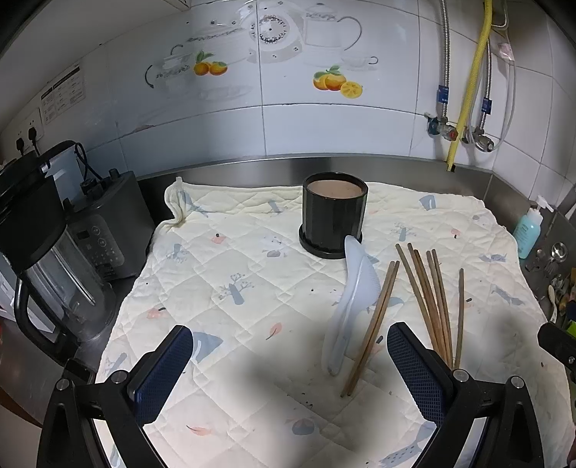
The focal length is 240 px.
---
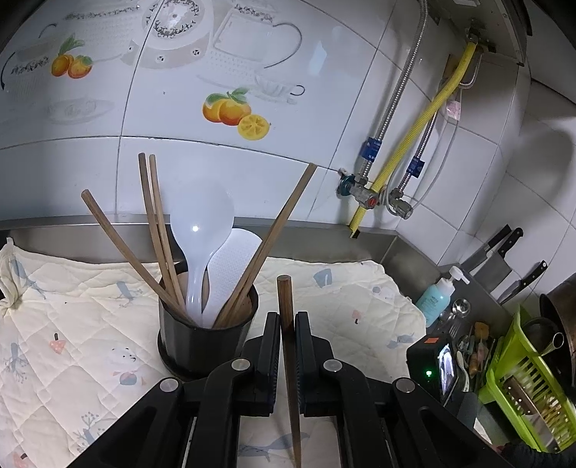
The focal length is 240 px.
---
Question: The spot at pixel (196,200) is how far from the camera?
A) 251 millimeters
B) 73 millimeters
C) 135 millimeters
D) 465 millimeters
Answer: A) 251 millimeters

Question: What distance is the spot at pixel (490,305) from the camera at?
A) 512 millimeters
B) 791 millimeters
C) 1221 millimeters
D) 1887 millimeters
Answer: A) 512 millimeters

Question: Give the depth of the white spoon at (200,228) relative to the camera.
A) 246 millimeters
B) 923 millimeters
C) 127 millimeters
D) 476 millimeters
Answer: A) 246 millimeters

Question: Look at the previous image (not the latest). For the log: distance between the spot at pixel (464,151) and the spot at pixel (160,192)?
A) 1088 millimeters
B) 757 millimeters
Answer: B) 757 millimeters

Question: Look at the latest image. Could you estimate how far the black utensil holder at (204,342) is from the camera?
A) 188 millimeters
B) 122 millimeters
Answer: A) 188 millimeters

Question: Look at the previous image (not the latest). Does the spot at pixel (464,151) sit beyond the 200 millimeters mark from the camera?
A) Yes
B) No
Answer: A) Yes

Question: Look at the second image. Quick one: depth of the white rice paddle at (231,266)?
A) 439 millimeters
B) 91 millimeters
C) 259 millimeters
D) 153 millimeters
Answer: C) 259 millimeters

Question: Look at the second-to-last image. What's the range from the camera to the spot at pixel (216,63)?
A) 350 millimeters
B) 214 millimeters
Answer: A) 350 millimeters

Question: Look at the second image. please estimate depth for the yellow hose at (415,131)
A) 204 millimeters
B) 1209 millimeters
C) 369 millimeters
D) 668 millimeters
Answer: C) 369 millimeters

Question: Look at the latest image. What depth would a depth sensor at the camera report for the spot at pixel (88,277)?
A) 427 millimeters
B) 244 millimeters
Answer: B) 244 millimeters

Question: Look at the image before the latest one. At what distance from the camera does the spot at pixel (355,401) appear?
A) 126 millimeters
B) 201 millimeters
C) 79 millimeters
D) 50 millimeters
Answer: B) 201 millimeters

